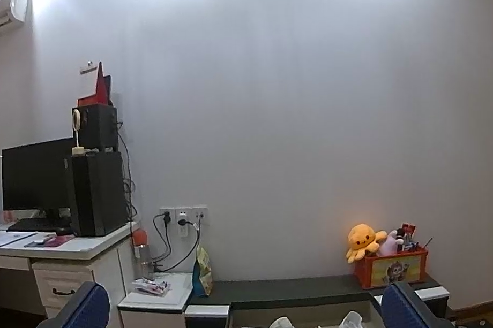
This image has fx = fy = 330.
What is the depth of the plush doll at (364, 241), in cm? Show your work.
Actual size ≈ 15.5 cm
Opposite edges: (358, 260), (370, 227)
Size in the image = √((370 − 358)² + (260 − 227)²) = 35 px
Depth = focal length × actual size ÷ size in the image = 330 × 15.5 ÷ 35 = 146.1 cm
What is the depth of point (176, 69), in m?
1.533
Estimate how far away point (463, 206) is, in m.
1.492
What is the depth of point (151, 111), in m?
1.559
